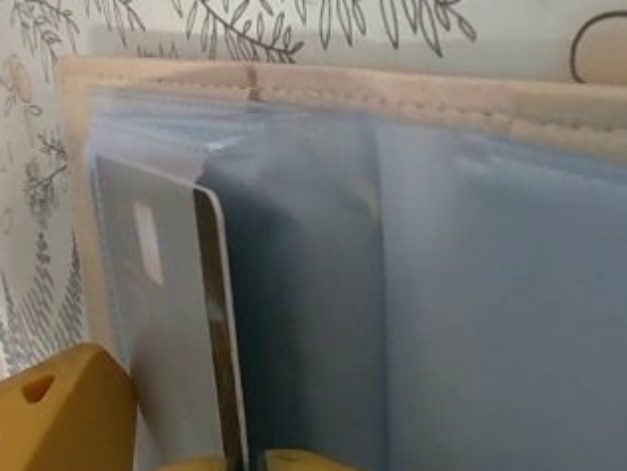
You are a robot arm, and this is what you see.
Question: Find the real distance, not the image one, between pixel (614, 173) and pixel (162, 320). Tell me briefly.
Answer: Close to 7.0 cm.

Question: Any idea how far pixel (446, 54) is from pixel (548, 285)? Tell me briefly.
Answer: Approximately 2.6 cm.

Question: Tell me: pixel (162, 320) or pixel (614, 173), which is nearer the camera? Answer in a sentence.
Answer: Pixel (614, 173) is nearer.

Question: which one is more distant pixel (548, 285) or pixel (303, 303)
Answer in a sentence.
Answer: The farther one is pixel (303, 303).

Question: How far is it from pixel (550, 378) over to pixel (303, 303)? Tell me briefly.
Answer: Roughly 3.2 cm.

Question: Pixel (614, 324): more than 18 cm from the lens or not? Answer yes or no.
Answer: No

